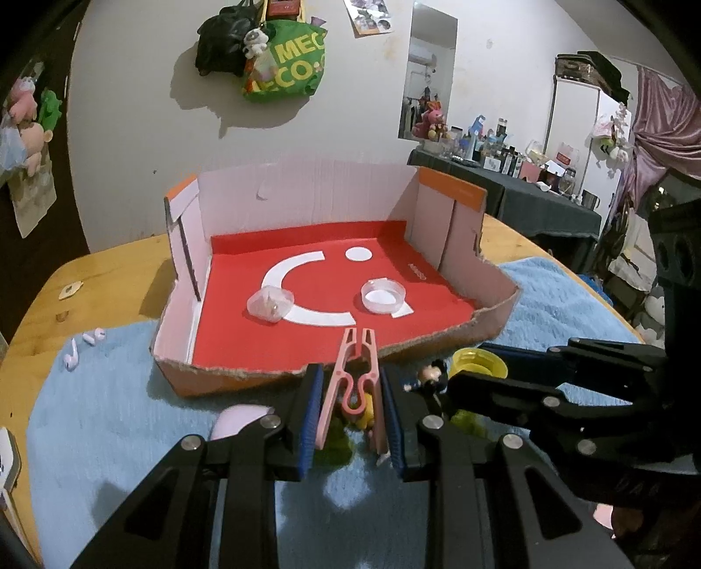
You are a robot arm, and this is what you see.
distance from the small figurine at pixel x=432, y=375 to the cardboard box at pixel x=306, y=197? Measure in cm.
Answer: ~24.3 cm
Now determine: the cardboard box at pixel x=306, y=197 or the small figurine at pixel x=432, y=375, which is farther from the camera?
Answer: the cardboard box
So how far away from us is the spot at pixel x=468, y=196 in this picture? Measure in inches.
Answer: ~9.3 in
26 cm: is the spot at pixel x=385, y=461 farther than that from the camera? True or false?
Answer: false
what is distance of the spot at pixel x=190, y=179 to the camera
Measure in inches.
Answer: ~8.6 in
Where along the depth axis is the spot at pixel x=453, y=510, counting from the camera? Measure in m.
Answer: ~0.044 m
